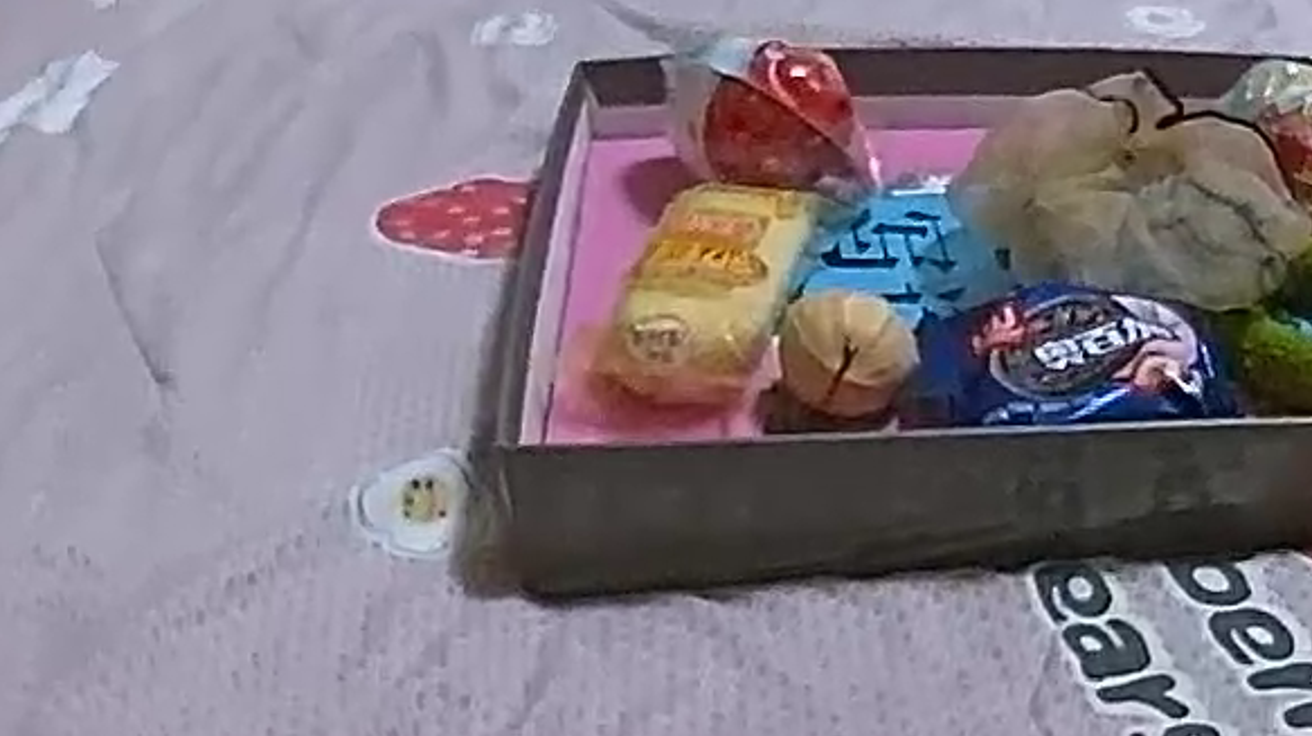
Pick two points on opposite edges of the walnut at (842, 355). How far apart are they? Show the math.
True size ≈ 3.2 cm
Endpoints: (778, 344), (911, 367)
Size in pixels = √((911 - 778)² + (367 - 344)²) = 135 px
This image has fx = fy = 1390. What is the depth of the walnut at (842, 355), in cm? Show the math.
Depth = focal length × true size / size in pixels = 1390 × 3.2 / 135 = 32.9 cm
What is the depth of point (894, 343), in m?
0.323
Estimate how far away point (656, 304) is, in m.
0.331
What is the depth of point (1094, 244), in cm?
34.0
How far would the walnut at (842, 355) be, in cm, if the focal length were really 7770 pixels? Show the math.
Depth = focal length × true size / size in pixels = 7770 × 3.2 / 135 = 184.2 cm
